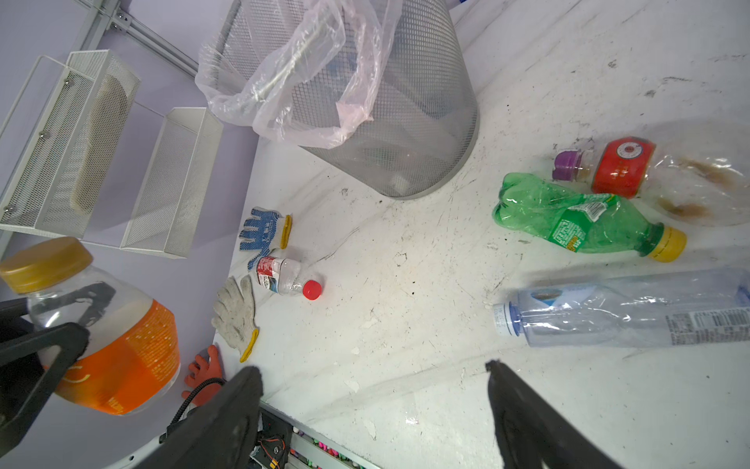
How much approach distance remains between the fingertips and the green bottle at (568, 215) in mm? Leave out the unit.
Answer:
186
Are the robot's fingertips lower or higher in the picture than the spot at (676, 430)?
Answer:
higher
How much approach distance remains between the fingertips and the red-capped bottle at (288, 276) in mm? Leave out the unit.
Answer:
354
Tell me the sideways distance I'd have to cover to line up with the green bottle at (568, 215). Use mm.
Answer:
right 209
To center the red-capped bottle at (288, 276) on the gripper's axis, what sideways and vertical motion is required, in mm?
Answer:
left 154 / down 222
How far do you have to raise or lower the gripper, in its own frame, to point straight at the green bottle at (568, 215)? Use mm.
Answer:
down 27
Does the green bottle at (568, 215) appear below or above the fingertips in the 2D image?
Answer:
above
